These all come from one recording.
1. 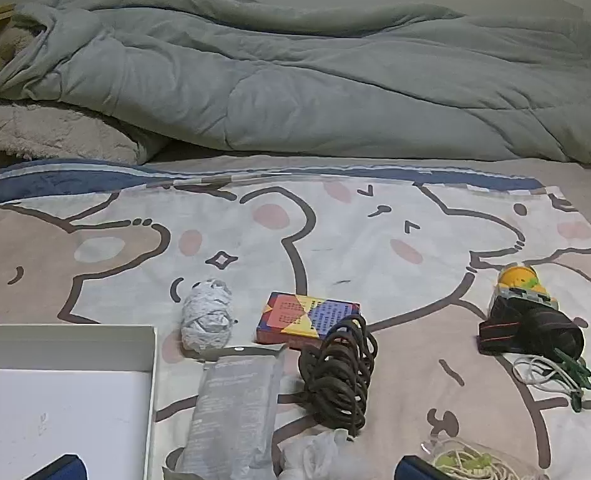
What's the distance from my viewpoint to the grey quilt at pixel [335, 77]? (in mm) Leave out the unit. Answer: 851
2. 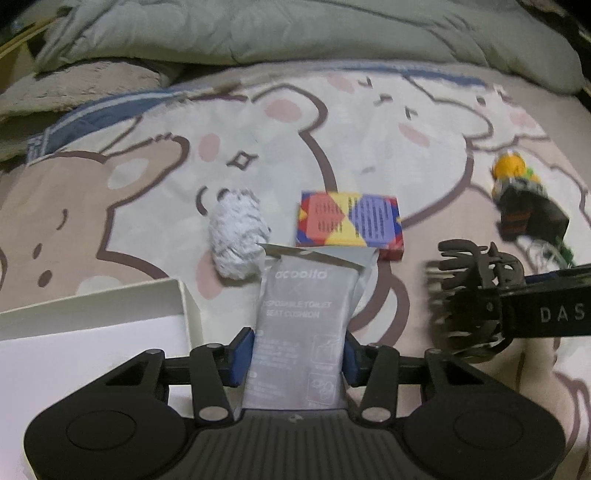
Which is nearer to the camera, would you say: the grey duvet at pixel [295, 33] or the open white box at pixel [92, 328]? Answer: open white box
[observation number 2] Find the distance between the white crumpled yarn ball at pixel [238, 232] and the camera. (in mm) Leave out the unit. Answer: 206
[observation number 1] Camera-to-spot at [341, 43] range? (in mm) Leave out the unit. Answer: 945
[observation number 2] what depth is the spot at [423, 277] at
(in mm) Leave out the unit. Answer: 216
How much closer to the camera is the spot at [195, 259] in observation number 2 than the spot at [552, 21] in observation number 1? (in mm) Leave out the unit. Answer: 842
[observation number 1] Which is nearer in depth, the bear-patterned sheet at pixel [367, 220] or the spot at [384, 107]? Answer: bear-patterned sheet at pixel [367, 220]
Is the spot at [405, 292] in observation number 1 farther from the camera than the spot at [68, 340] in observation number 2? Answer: yep
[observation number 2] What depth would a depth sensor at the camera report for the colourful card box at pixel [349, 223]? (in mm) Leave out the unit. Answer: 227
